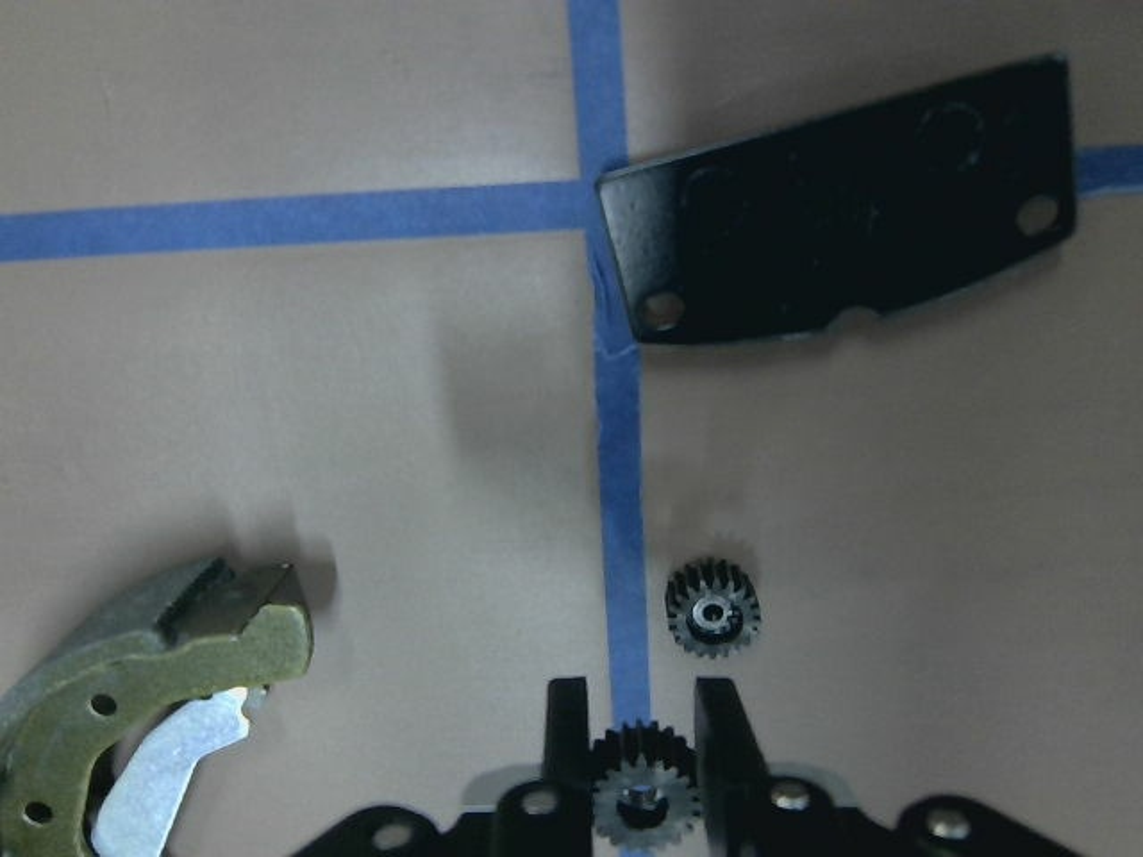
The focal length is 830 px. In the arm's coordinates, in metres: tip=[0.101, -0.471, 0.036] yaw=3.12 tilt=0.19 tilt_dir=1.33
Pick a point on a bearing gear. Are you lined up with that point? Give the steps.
Bearing gear: pixel (711, 602)
Spot straight below the gripper: (640, 728)
Offset right in the picture ≈ 0.017 m
Offset up in the picture ≈ 0.006 m
Picture right, in the arm's axes = (cos(yaw), sin(yaw)) = (cos(3.12), sin(3.12)) = (-1.000, 0.022)
Picture up, in the arm's axes = (-sin(yaw), cos(yaw)) = (-0.022, -1.000)
Move = offset right × picture right + offset up × picture up = 0.017 × (-1.000, 0.022) + 0.006 × (-0.022, -1.000) = (-0.017, -0.006) m
Target = tip + move = (0.101, -0.471) + (-0.017, -0.006) = (0.084, -0.477) m
Length of the move = √((-0.017)² + (-0.006)²) = 0.018 m
Lined up (within 0.02 m)? 0.018 < 0.02, so yes
